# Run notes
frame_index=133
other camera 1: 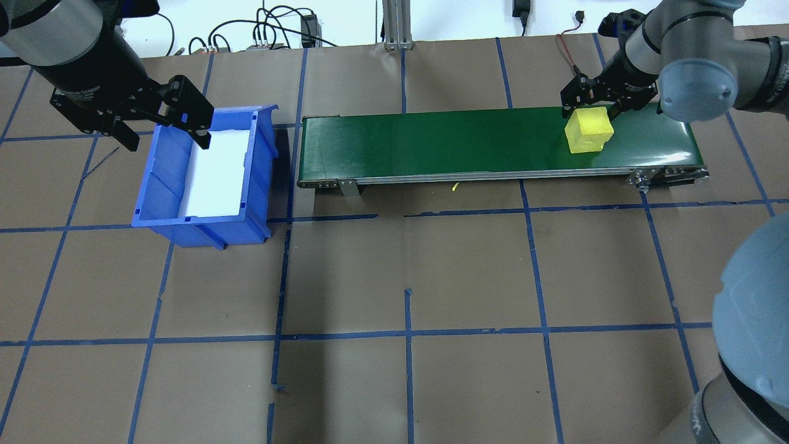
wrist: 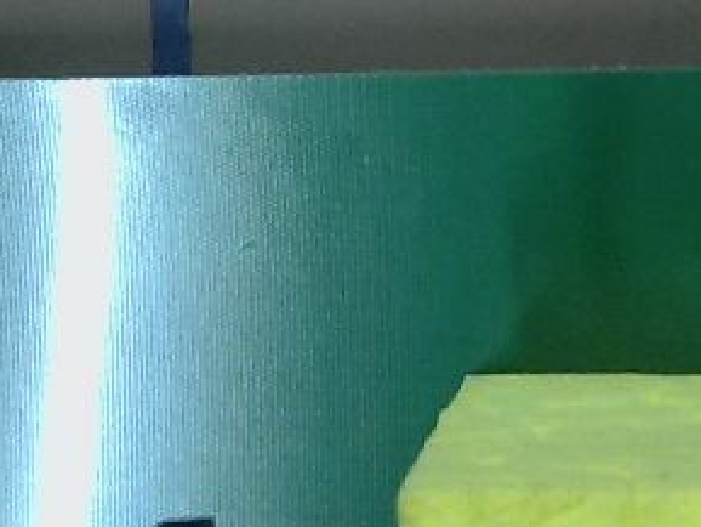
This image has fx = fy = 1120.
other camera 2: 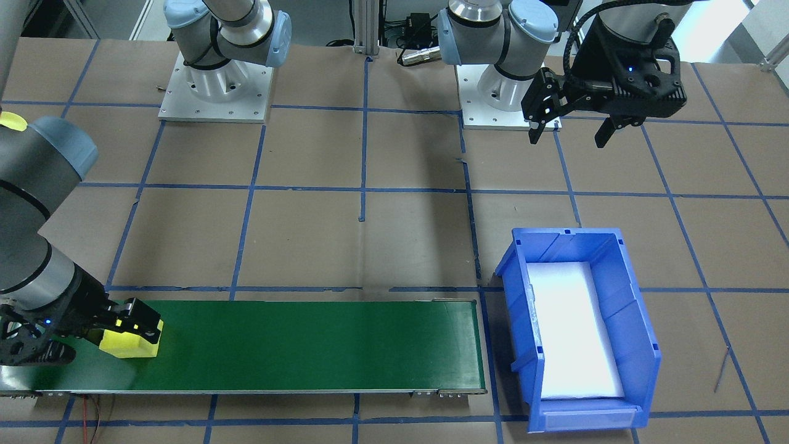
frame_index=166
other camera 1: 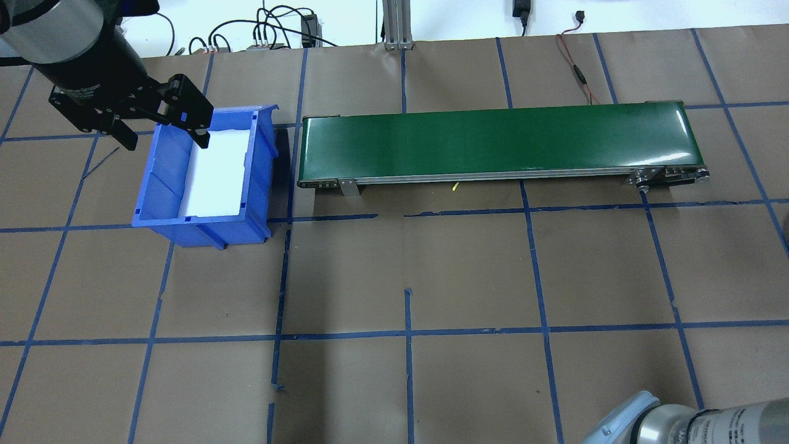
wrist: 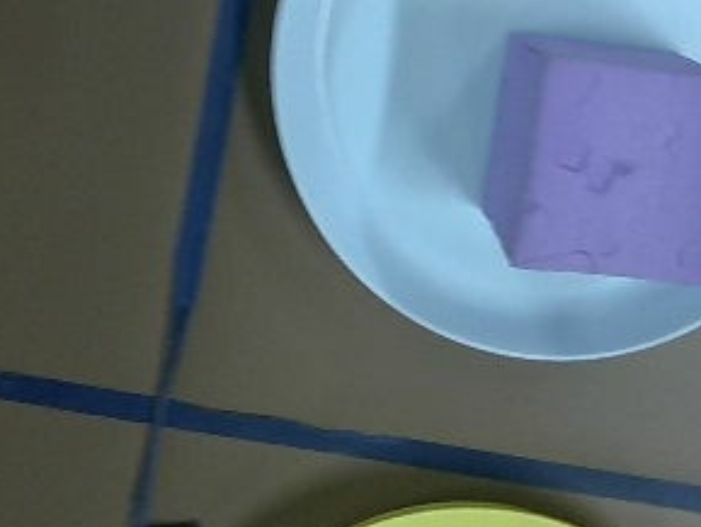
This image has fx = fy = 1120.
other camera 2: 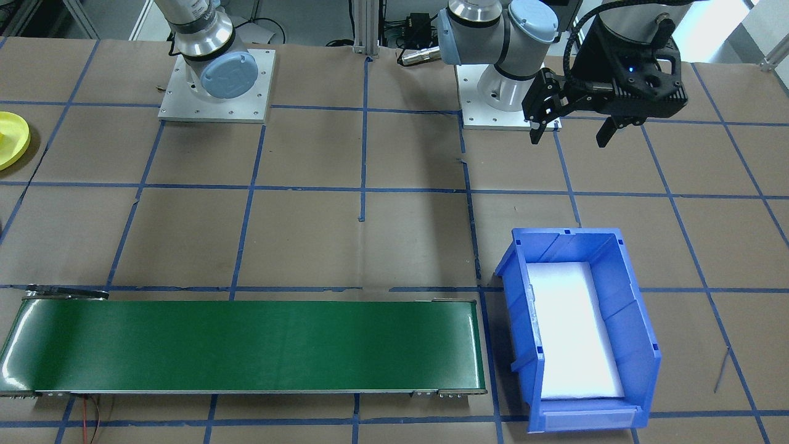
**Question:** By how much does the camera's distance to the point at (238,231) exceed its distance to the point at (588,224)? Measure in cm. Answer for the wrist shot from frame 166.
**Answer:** About 6.7 cm.

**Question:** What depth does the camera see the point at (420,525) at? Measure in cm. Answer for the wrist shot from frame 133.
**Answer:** About 14.6 cm.

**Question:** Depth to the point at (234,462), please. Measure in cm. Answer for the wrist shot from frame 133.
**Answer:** About 21.0 cm.

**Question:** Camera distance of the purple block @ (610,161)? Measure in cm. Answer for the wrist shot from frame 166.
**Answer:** About 30.5 cm.

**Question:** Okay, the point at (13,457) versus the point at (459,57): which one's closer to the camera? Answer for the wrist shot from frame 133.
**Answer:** The point at (13,457).

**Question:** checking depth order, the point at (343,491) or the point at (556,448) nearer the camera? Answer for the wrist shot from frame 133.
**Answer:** The point at (556,448).

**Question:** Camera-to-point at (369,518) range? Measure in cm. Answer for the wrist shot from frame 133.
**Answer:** About 20.5 cm.

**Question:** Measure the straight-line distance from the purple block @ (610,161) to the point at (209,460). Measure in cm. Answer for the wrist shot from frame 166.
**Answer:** About 18.0 cm.

